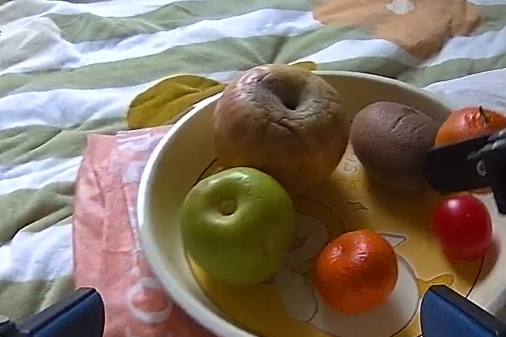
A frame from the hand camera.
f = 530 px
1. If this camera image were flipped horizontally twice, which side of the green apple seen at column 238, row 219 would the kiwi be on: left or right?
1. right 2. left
1.
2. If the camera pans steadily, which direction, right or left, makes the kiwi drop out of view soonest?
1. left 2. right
1.
